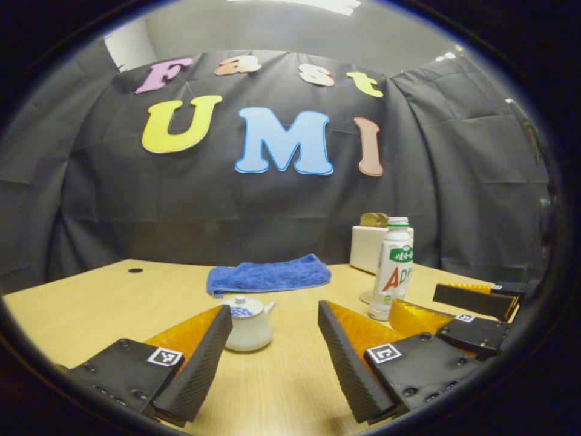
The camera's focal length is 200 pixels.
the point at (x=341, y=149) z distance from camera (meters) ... 0.716
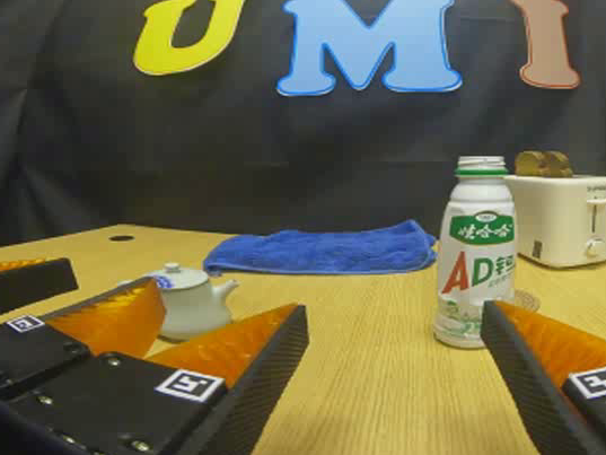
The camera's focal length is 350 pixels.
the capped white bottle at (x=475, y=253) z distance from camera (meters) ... 0.226
